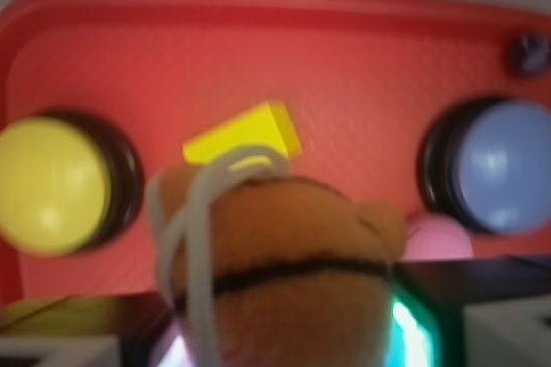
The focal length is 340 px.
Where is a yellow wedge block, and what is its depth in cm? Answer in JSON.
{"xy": [244, 134], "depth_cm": 17.4}
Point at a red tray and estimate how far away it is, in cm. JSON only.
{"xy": [388, 58], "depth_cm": 19.2}
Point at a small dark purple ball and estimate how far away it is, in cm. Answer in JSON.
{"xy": [533, 50], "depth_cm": 17.3}
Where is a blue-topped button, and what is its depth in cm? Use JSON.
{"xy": [508, 164], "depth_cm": 16.7}
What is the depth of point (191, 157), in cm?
18.4
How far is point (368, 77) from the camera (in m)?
0.193
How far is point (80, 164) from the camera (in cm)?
16.4
